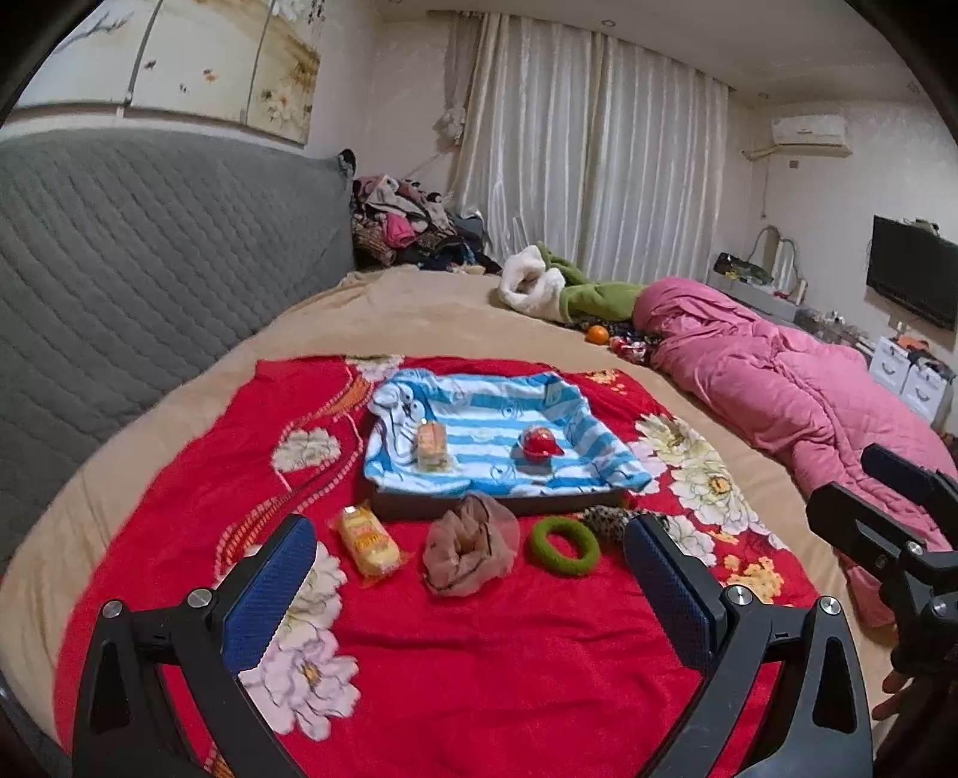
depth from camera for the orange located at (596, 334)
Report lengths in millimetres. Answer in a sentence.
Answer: The distance between the lens and the orange located at (596, 334) is 1035 mm.
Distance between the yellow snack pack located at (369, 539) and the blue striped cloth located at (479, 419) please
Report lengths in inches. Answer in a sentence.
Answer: The segment joining the yellow snack pack located at (369, 539) and the blue striped cloth located at (479, 419) has a length of 11.7 in.
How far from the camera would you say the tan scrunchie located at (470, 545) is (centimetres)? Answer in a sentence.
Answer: Relative to the camera, the tan scrunchie located at (470, 545) sits at a depth of 33.6 cm.
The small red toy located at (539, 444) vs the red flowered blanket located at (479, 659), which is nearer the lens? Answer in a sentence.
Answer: Between the small red toy located at (539, 444) and the red flowered blanket located at (479, 659), the one that comes first in depth is the red flowered blanket.
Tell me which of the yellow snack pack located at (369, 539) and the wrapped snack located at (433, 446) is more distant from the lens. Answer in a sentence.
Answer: Of the yellow snack pack located at (369, 539) and the wrapped snack located at (433, 446), the more distant from the viewpoint is the wrapped snack.
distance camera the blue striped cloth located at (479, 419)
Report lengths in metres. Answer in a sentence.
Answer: Relative to the camera, the blue striped cloth located at (479, 419) sits at a depth of 0.580 m.
